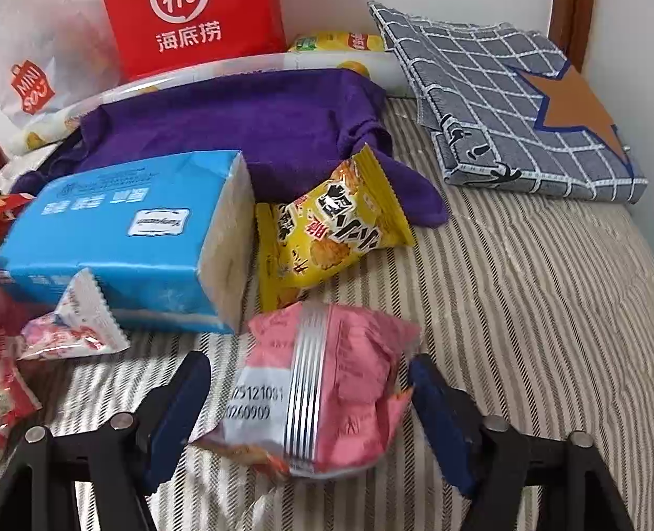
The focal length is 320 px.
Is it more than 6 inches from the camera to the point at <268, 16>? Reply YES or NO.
YES
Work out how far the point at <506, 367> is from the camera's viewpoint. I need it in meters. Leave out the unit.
0.137
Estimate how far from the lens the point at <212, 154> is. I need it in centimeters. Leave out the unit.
15.4
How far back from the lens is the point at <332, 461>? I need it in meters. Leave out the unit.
0.080
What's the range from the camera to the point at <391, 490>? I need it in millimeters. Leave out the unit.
105
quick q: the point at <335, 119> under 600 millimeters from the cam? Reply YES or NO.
YES
